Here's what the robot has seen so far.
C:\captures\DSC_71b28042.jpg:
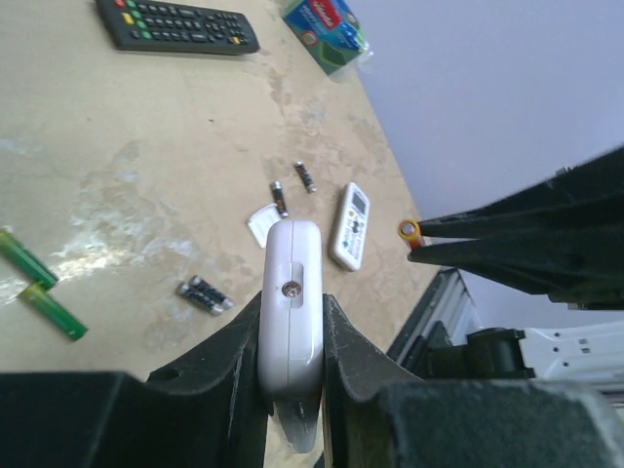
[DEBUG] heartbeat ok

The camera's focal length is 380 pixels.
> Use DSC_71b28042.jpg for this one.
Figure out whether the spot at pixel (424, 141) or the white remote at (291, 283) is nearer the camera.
white remote at (291, 283)
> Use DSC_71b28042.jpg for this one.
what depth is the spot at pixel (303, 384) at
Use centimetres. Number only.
9.1
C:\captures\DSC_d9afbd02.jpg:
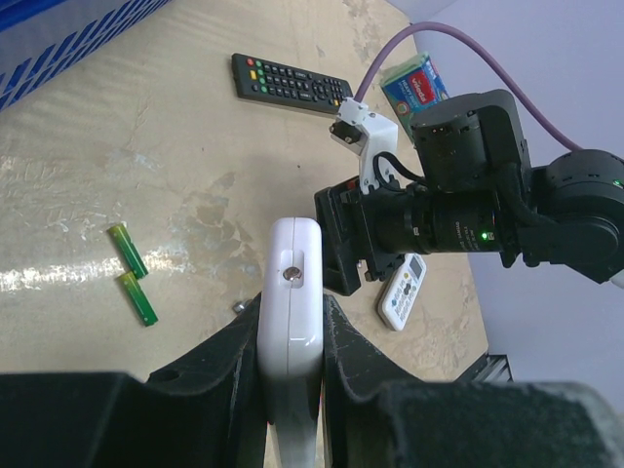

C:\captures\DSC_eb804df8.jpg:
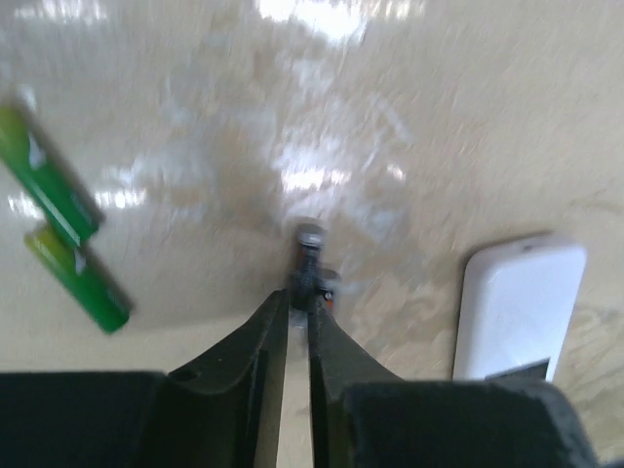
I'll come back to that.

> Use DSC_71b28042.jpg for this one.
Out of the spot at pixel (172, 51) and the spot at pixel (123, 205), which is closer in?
spot at pixel (123, 205)
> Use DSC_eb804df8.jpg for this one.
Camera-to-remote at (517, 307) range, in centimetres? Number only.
16.8
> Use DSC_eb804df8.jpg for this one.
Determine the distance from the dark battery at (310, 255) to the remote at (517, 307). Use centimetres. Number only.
9.7
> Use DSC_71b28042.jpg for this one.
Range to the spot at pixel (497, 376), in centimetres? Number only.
47.8
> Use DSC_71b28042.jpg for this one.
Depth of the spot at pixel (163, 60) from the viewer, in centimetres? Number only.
36.7
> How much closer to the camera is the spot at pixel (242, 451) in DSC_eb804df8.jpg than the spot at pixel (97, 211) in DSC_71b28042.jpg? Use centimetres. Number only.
21.6
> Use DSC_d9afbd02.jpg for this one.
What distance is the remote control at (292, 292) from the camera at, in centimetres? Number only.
10.5
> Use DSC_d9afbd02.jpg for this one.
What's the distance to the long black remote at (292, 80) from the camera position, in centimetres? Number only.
44.2
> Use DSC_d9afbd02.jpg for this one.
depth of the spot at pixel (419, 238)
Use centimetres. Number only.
31.4
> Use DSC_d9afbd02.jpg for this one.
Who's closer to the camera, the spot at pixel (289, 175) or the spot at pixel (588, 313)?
spot at pixel (289, 175)
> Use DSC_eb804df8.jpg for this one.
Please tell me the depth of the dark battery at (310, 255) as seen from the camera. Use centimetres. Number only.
14.4
